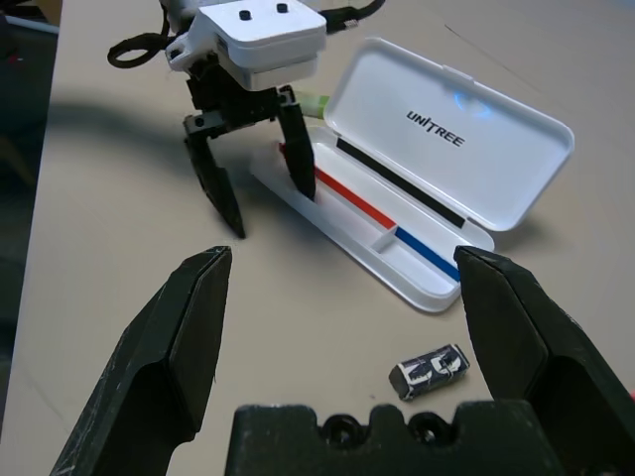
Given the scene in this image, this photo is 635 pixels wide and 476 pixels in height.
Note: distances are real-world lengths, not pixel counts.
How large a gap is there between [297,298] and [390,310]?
60 millimetres

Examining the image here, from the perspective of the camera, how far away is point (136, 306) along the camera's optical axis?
0.765 ft

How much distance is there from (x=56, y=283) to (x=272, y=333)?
0.452 ft

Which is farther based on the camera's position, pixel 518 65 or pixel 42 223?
pixel 518 65

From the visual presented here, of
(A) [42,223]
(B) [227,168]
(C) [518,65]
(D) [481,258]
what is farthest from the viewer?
(C) [518,65]

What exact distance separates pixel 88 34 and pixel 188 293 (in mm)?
531

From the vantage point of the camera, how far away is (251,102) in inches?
10.39

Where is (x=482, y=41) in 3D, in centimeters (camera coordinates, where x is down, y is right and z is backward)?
(-33.0, 28.5, -64.4)

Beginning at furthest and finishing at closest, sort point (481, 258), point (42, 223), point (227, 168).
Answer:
point (227, 168) > point (42, 223) > point (481, 258)

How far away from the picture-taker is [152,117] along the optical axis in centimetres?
37.2

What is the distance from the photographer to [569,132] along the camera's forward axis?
0.263m

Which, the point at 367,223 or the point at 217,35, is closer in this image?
the point at 217,35

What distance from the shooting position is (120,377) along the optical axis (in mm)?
71

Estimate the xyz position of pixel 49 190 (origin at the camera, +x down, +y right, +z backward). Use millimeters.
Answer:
(-36, -198, -292)

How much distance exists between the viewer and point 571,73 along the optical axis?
0.584 meters

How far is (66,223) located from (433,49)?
0.554 m

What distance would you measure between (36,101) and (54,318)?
1.945m

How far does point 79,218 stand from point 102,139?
3.93 inches

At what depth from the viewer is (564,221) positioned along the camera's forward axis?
331 mm

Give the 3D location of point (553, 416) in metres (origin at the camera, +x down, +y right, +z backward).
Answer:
(0.036, 0.049, -0.079)

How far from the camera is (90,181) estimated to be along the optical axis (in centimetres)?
30.3

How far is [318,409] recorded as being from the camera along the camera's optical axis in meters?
0.202

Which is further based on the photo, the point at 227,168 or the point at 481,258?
the point at 227,168
